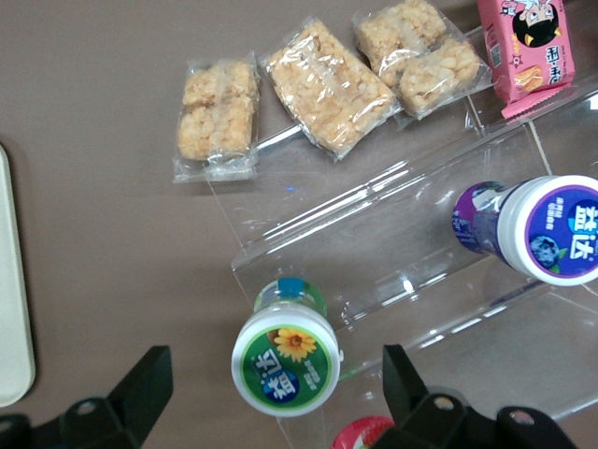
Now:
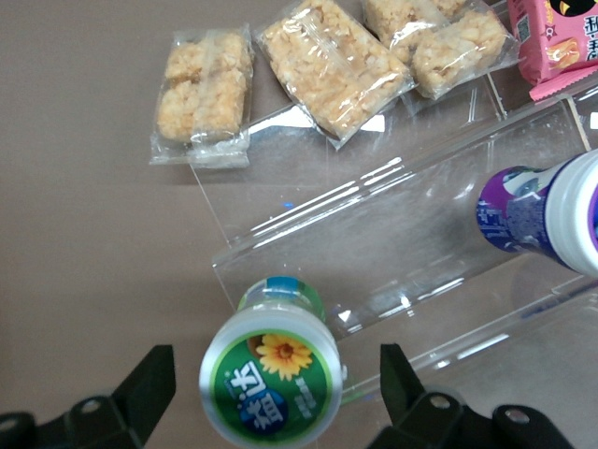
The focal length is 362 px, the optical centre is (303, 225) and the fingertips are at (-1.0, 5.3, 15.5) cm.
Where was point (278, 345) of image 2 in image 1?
[290, 336]
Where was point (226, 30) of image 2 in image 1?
[234, 59]
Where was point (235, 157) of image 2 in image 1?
[247, 173]
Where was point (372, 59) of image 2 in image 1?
[363, 85]
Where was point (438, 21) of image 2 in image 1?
[421, 51]
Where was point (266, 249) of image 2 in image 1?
[277, 254]
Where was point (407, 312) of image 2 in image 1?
[397, 304]
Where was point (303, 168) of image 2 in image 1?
[305, 180]
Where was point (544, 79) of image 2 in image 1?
[513, 100]
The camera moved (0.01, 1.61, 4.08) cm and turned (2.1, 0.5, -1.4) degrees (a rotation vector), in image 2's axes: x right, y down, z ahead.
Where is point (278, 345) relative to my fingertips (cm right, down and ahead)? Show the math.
In image 1: (290, 336)
Lens distortion: small
Corrected for the turn = (290, 336) rotated by (-2.1, -0.5, 1.4) degrees = (284, 350)
Parallax in x = 284 - 278 = 6 px, too small to triangulate
Depth ≈ 13.2 cm
Right of the camera = (x - centre x) * depth / focal length = (278 - 303) * 13.2 / 362 = -0.9 cm
Down from the camera = (y - centre y) * depth / focal length = (345 - 225) * 13.2 / 362 = 4.4 cm
Offset = (right, down, depth) - fingertips = (-0.9, 4.4, 13.2) - (-1.0, 5.3, 15.5) = (0.1, -0.9, -2.3) cm
Would the fingertips close on that exact spot? maybe
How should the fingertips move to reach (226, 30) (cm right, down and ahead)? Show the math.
In image 1: (234, 59)
Lens distortion: small
Corrected for the turn = (234, 59) rotated by (-2.1, -0.5, 1.4) degrees = (236, 73)
Parallax in y = 73 - 30 = 43 px
Pixels from centre = 73 - 225 = -152 px
Depth = (focal length * move down - pixels from centre * move ahead) / parallax = (362 * 1.61 - (-152) * 4.08) / 43 = (582.82 - (-620.16)) / 43 = 1202.98 / 43 = 28.0 cm
Right of the camera ≈ -6.0 cm
Down from the camera ≈ -15.3 cm
Offset = (right, down, depth) - fingertips = (-6.0, -15.3, 28.0) - (-1.0, 5.3, 15.5) = (-5.0, -20.6, 12.5) cm
Would the fingertips close on that exact spot? no
